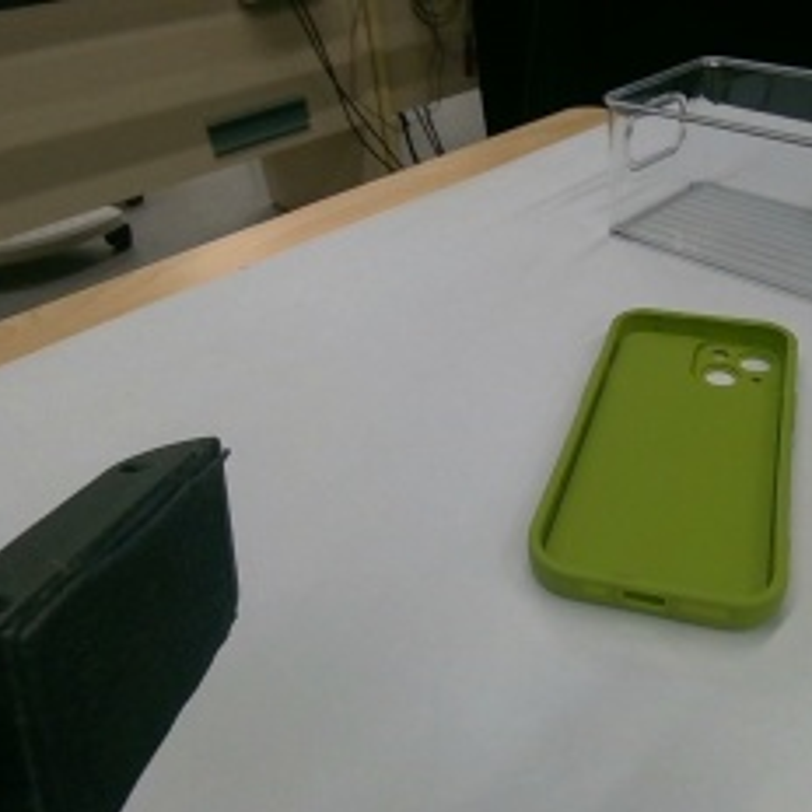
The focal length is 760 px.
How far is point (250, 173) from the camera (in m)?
2.28
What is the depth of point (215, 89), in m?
1.36
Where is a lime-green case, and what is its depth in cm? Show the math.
Pixel: (659, 516)
Edge pixels: (561, 453), (790, 480)
Size in the image = √((790 − 561)² + (480 − 453)²) = 231 px
Physical size ≈ 7.6 cm
Distance from the camera = focal length × physical size ÷ size in the image = 760 × 7.6 ÷ 231 = 25.0 cm
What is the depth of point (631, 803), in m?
0.18
